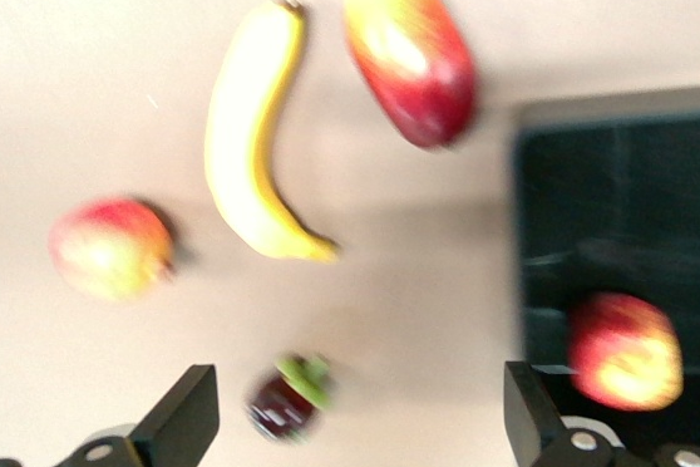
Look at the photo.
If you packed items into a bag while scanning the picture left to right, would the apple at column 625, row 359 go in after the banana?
yes

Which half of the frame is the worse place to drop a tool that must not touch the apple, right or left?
right

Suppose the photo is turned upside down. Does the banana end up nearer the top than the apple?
no

